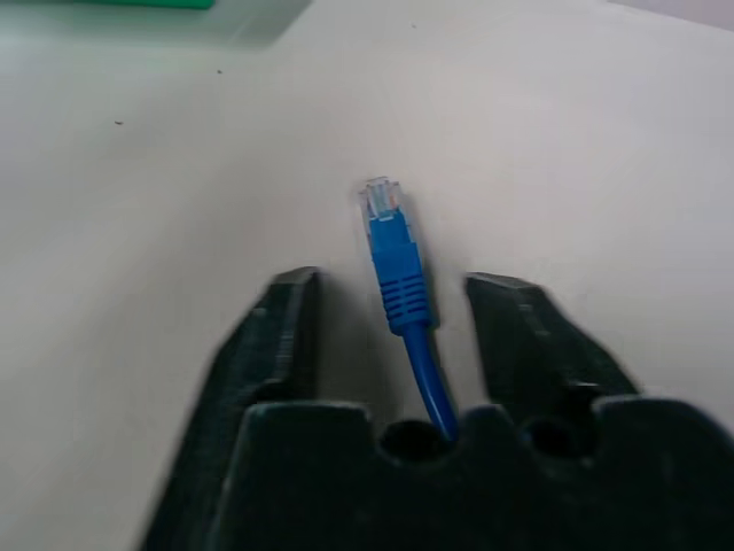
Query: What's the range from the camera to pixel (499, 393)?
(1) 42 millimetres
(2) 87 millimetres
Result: 2
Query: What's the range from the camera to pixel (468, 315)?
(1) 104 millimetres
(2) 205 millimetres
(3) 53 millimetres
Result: 1
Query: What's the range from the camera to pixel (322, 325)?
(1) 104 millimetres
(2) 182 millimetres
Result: 1
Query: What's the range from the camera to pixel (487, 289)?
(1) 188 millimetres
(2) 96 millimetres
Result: 2
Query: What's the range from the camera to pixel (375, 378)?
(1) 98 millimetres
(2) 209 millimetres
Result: 1
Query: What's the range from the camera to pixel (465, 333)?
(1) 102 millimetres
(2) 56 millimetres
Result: 1
